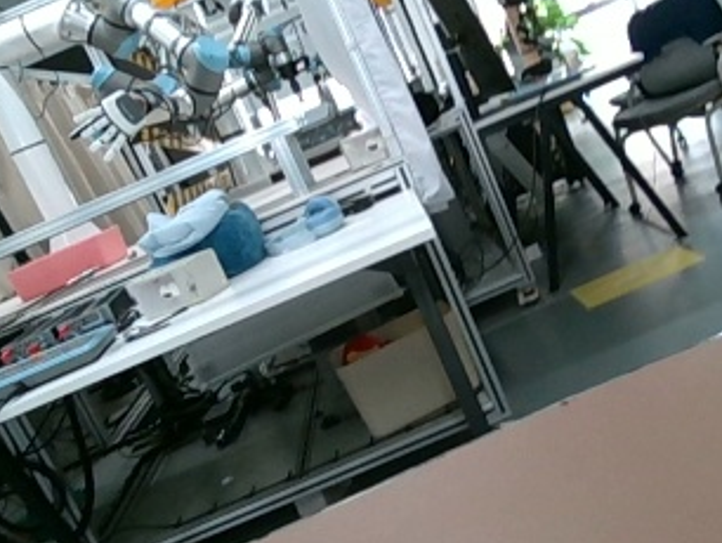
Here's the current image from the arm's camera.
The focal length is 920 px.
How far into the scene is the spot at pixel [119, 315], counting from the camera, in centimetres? 215.2 centimetres
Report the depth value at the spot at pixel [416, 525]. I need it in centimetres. 53.0 centimetres
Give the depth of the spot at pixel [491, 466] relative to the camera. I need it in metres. 0.556 metres
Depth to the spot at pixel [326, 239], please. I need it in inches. 82.1 inches
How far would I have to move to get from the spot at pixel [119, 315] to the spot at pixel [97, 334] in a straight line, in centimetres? 25.2 centimetres
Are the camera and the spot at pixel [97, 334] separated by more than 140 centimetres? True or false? true
